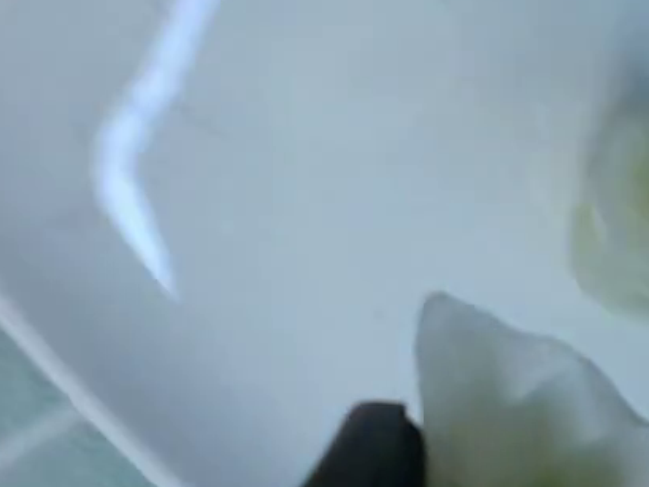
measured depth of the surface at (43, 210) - 229 millimetres.
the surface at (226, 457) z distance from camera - 243 millimetres.
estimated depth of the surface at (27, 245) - 233 millimetres.
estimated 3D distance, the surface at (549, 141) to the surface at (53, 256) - 80 millimetres.
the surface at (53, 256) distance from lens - 234 millimetres.
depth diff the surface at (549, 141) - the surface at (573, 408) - 105 millimetres.
